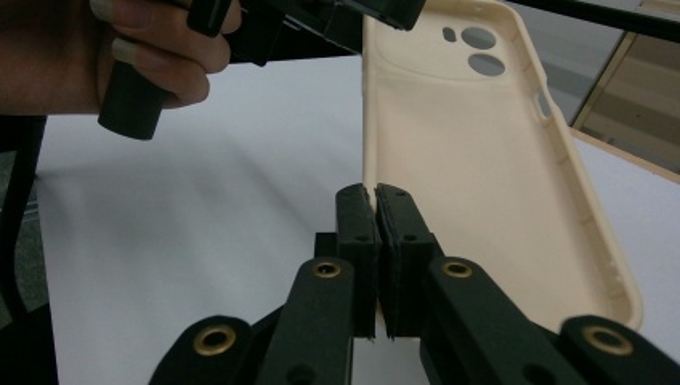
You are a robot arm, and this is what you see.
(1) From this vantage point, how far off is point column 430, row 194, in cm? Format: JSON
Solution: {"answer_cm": 11.4}
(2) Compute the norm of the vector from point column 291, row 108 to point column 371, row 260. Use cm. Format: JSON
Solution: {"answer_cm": 31.8}
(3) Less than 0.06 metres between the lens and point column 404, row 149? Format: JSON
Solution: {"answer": false}
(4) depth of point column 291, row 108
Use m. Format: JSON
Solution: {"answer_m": 0.369}
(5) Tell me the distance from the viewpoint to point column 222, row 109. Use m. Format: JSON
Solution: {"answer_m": 0.344}
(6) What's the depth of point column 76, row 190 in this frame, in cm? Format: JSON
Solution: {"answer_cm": 22.5}
